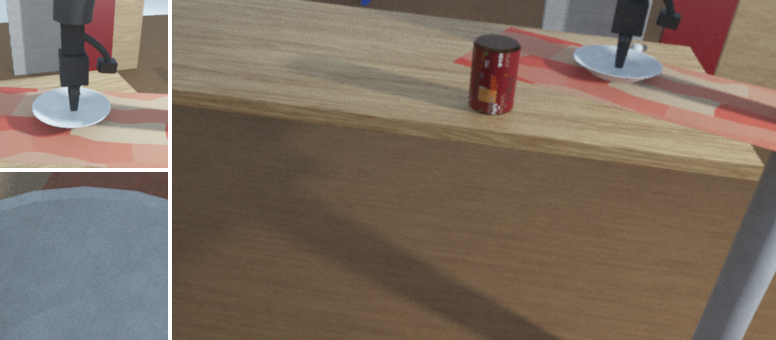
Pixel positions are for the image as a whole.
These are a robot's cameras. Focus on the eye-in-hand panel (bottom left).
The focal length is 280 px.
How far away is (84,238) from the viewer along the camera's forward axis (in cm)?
8.9

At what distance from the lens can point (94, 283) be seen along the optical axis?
0.324 feet

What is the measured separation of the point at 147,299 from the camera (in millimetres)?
97

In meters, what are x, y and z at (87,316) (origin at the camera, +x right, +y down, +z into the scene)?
(0.001, 0.022, 0.103)

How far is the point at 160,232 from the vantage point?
0.270ft

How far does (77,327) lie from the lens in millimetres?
104

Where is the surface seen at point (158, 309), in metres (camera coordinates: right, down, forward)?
(0.027, 0.019, 0.097)

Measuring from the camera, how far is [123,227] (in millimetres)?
85

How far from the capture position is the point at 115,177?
104mm

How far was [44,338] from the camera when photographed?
0.106 meters
